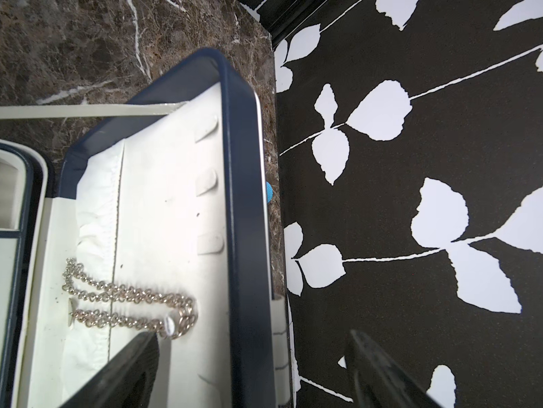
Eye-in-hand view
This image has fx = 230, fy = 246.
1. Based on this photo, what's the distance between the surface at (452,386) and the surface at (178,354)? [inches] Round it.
~14 inches
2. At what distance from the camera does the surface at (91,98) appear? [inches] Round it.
~10 inches
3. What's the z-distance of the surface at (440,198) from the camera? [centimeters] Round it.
~33 centimeters
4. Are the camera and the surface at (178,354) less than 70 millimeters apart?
no
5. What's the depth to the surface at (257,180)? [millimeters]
~98 millimeters
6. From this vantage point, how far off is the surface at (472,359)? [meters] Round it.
~0.28 meters
